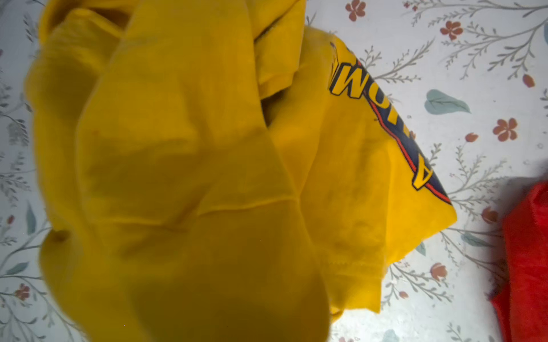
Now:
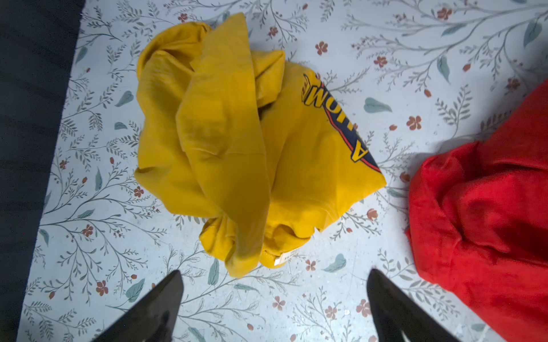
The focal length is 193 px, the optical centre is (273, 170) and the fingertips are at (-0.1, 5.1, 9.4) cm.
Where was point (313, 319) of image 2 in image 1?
out of view
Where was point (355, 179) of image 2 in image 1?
[416, 217]
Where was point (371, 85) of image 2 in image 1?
[436, 70]
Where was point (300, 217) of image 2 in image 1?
[345, 299]
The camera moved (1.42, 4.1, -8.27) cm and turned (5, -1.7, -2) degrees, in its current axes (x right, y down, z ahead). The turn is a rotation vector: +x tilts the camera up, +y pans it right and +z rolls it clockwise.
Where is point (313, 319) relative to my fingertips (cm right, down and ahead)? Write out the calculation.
In image 1: out of view, so can't triangulate
Depth by eye: about 21.2 cm
Right of the camera: about 4.4 cm
Down from the camera: about 15.4 cm
From the fingertips = (right, down, depth) - fingertips = (4.4, 15.4, 21.2) - (-0.1, 5.1, 9.4) = (4.5, 10.3, 11.8) cm
Would closing now pinch that exact spot? no
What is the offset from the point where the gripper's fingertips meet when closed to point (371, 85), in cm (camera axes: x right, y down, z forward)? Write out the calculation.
In image 1: (436, 70)
Lens distortion: small
With the camera's turn undone = (436, 70) rotated by (-5, 1.7, 2) degrees = (442, 94)
Disparity in x = 442 - 371 = 71 px
Pixels from centre = 442 - 273 = 169 px
Depth = (focal length * move right - pixels from centre * move ahead) / disparity = (193 * 1.42 - 169 * (-8.27)) / 71 = (274.06 - (-1397.63)) / 71 = 1671.69 / 71 = 23.5 cm
Right of the camera: about 11.9 cm
Down from the camera: about -9.7 cm
From the fingertips = (right, down, depth) - fingertips = (11.9, -9.7, 23.5) - (-0.1, 5.1, 9.4) = (12.0, -14.8, 14.1) cm
Would closing now pinch that exact spot? no
